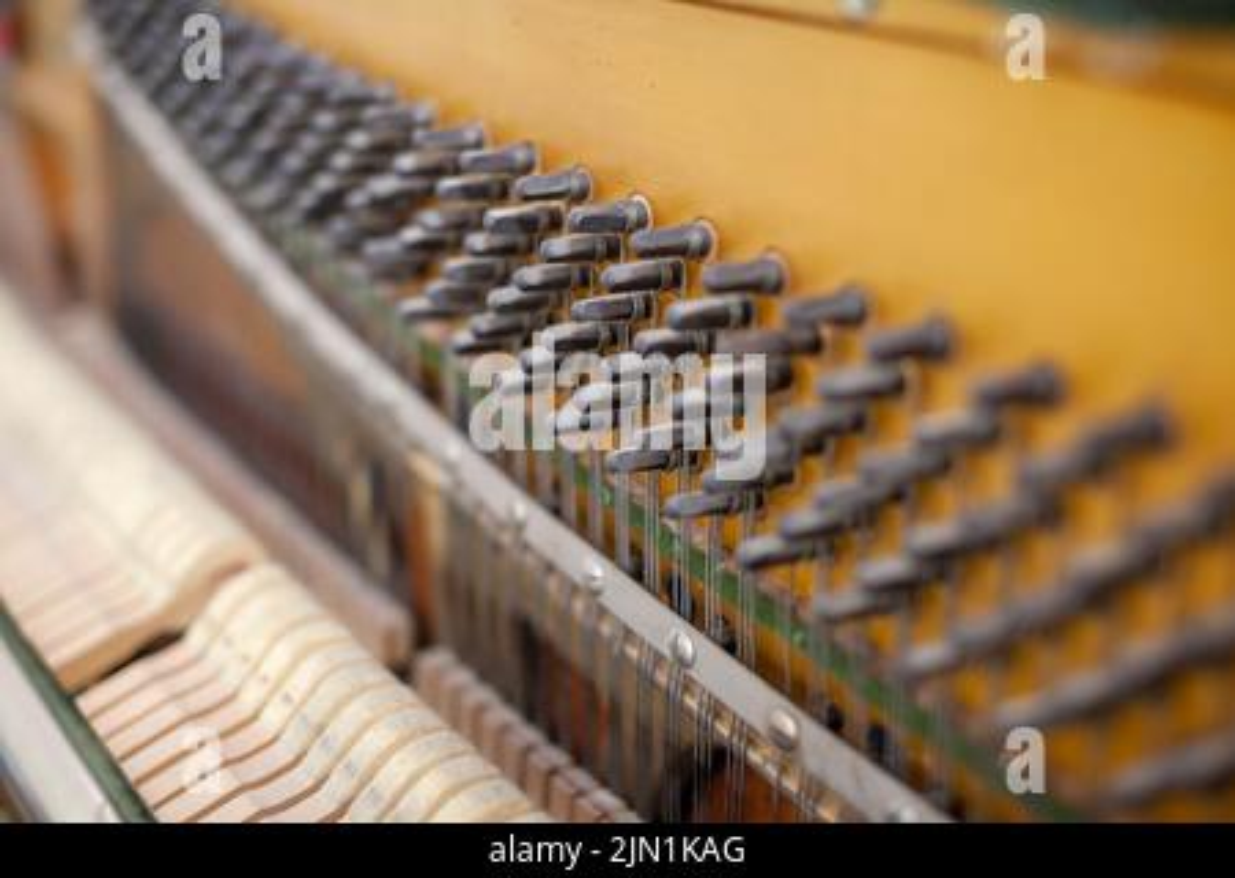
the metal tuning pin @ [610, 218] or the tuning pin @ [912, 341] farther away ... the metal tuning pin
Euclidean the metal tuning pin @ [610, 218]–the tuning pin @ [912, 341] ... 12.2 centimeters
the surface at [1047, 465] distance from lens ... 52.1 centimeters
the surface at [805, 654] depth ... 64.0 centimeters
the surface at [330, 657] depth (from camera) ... 72.8 centimeters
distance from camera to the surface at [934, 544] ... 54.6 centimeters
